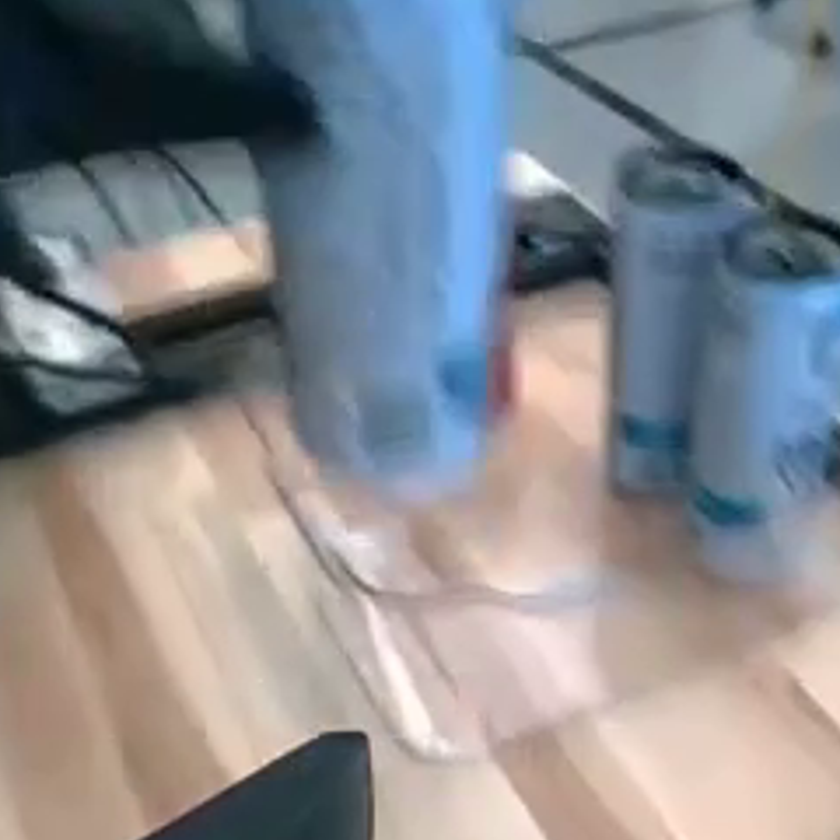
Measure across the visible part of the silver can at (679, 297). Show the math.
Real size: about 15.6 cm
Opposite edges: (673, 493), (684, 150)
Size in the image = sqrt((684 - 673)^2 + (493 - 150)^2) = 343 px
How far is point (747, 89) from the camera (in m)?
3.038
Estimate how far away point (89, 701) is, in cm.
48.1
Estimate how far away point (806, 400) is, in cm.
44.6
